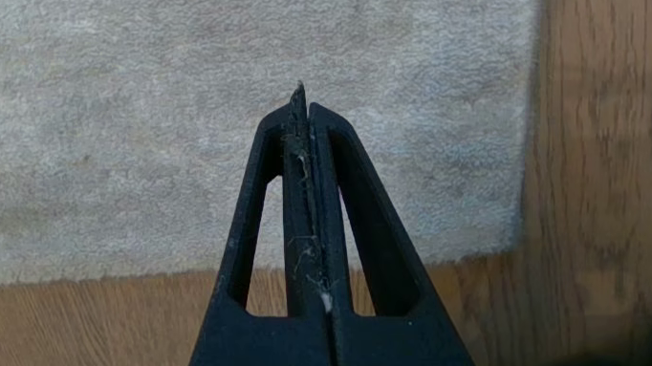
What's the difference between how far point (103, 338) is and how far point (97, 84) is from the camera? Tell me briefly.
4.1 inches.
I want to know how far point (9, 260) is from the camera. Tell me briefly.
Estimated at 19.9 inches.
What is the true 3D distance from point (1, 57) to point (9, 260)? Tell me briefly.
Just about 7.0 inches.
